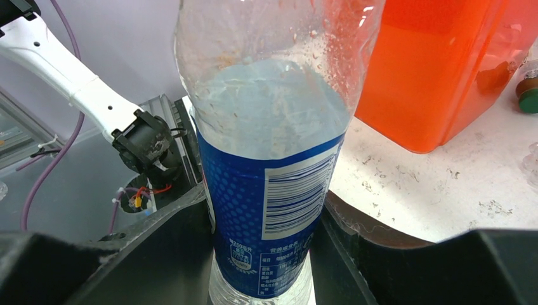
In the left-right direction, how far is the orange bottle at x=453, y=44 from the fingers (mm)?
right 212 millimeters
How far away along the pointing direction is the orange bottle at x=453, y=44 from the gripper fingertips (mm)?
206 millimeters
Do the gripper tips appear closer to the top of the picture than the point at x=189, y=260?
yes
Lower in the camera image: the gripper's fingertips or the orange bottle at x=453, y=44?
the gripper's fingertips
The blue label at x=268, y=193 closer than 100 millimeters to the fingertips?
yes
